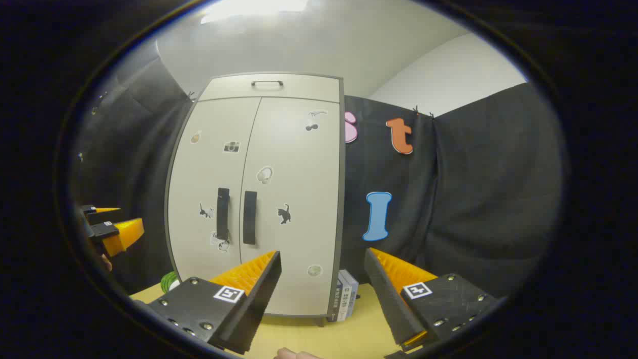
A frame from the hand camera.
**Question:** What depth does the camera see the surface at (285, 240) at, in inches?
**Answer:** 17.4 inches

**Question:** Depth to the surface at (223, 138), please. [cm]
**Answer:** 46.3 centimetres

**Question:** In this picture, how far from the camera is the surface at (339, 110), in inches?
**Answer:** 21.0 inches

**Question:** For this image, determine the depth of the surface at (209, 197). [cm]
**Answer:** 43.1 centimetres

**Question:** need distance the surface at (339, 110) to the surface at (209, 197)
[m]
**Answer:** 0.552 metres

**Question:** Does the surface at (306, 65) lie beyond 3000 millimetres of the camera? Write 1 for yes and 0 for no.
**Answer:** 0

